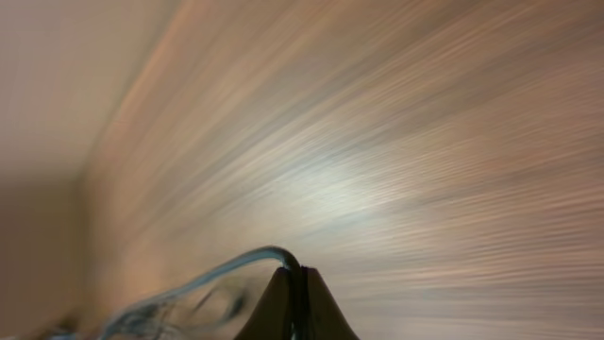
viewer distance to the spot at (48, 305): 746 millimeters
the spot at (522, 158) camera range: 160 millimeters
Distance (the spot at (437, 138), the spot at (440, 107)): 19 millimeters
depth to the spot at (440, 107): 188 millimeters
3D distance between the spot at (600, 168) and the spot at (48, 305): 1026 millimeters
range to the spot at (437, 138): 190 millimeters
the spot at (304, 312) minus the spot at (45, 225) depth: -722 millimeters
